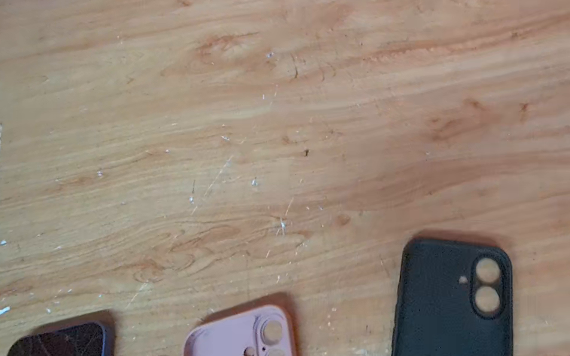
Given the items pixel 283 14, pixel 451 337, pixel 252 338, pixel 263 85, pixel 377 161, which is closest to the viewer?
pixel 451 337

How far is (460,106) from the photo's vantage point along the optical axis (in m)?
0.312

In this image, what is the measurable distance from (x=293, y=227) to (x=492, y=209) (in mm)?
151

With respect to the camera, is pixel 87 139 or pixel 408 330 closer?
pixel 408 330

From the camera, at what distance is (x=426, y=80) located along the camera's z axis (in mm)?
330

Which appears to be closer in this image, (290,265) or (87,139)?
(290,265)

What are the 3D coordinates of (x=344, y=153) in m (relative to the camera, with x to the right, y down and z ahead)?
(0.051, -0.019, 0.327)

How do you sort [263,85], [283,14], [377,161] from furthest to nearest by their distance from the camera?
[283,14] > [263,85] > [377,161]

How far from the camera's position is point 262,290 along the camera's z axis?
0.305 metres

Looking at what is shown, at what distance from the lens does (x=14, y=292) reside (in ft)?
1.193

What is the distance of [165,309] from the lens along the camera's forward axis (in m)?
0.322

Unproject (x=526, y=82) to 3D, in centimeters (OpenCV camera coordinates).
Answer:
(20.4, -7.5, 30.2)

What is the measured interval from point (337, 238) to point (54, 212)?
237 mm

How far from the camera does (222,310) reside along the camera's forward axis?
0.309 meters

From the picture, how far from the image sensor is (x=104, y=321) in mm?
332

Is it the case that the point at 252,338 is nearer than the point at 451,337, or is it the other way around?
the point at 451,337

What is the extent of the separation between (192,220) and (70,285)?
0.098m

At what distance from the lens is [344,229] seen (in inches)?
11.98

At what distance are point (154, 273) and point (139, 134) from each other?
0.120m

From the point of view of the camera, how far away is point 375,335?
0.272 metres

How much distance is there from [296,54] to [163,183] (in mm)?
157

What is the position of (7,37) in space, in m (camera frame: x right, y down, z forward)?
(-0.282, -0.140, 0.488)

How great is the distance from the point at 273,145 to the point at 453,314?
7.42 inches
